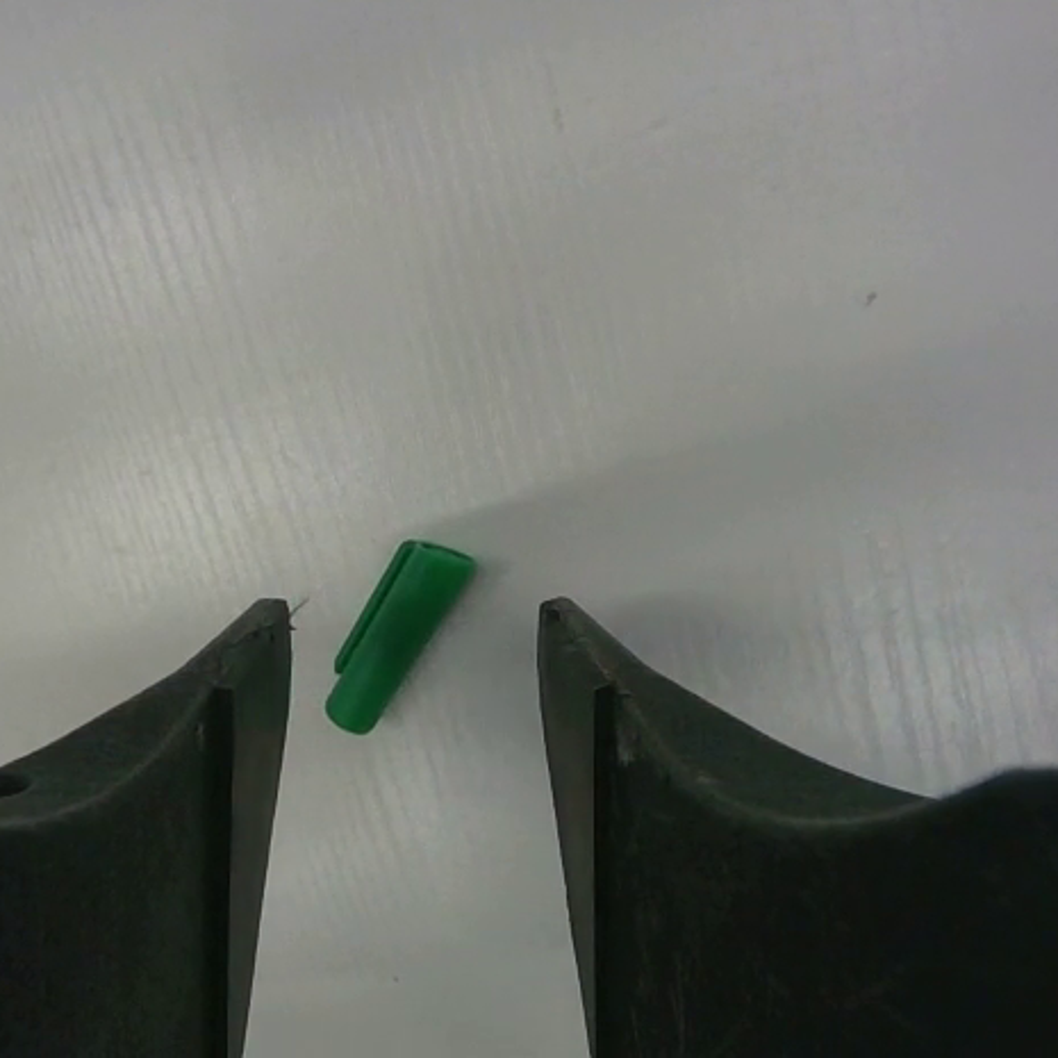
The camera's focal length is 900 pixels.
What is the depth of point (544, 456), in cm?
16.4
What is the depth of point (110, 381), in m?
0.181
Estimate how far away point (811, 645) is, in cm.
15.9
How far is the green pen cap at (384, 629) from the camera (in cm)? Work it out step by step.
Actual size ≈ 1.4 cm
Edge pixels: (360, 615), (421, 651)
Apparent size = √((421 - 360)² + (651 - 615)²) = 71 px
Depth = focal length · actual size / apparent size = 900 · 1.4 / 71 = 17.7 cm
